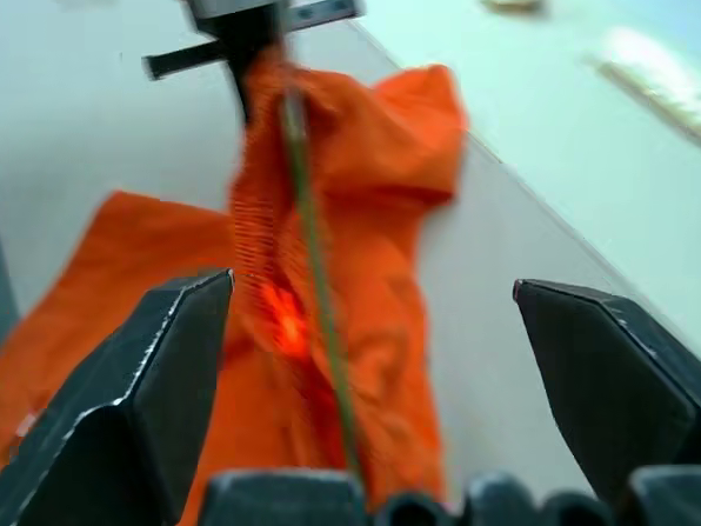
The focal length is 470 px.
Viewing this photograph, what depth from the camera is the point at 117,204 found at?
0.953ft

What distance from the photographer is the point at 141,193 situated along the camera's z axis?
34.4 cm

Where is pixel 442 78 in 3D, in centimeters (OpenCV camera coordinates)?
(8.4, -16.7, 41.8)

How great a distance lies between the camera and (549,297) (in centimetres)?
9.1

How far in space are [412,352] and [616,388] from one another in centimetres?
19.6

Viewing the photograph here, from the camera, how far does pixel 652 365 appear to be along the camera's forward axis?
0.209 feet

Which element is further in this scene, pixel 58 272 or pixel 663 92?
pixel 663 92

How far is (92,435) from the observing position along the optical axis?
0.180ft

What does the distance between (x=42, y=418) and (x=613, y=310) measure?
0.08 m

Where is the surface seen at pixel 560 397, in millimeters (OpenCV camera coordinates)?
(38, 24, 85)

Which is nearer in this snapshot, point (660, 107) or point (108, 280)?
point (108, 280)

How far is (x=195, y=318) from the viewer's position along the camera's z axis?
3.01 inches

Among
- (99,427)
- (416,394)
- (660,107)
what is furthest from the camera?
(660,107)

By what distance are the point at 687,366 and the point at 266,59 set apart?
9.20 inches

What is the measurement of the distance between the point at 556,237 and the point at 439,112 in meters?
0.14

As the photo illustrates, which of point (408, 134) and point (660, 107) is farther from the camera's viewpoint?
point (660, 107)

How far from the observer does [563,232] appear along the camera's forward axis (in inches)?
14.09

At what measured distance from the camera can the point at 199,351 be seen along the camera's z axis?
3.03 inches

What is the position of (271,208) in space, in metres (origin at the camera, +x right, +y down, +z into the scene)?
(-0.039, -0.027, 0.229)

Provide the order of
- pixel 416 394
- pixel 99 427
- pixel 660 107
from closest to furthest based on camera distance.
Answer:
pixel 99 427, pixel 416 394, pixel 660 107

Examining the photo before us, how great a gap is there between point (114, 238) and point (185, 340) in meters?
0.25

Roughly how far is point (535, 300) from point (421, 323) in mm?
186

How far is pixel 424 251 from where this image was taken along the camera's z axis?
0.33 m
